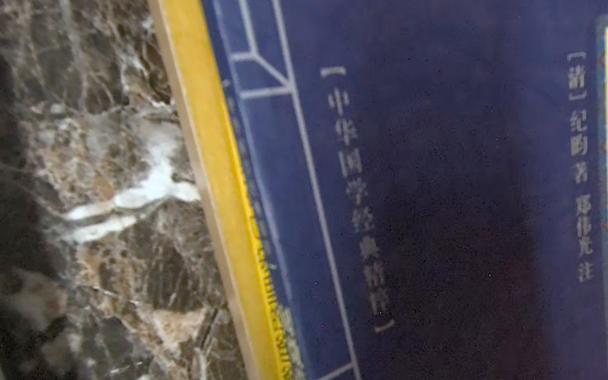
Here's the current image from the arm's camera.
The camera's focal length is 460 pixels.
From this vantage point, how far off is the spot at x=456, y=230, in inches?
3.8 inches
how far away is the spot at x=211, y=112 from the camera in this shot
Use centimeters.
12.0 centimeters
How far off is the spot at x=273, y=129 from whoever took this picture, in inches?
3.3 inches
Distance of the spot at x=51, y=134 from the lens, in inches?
5.6 inches
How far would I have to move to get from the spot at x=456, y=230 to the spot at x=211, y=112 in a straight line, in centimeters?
6.3 centimeters
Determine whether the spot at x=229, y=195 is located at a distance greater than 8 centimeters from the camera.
Yes
